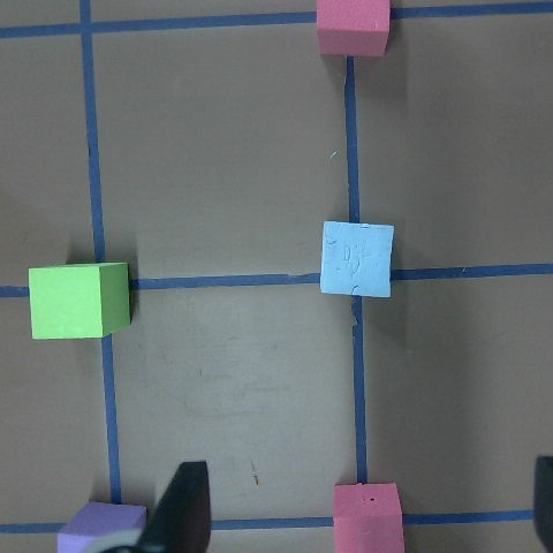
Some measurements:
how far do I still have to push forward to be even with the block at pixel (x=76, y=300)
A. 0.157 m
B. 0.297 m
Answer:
B.
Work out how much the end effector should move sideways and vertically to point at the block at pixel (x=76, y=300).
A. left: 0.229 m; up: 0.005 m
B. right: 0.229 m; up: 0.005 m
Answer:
A.
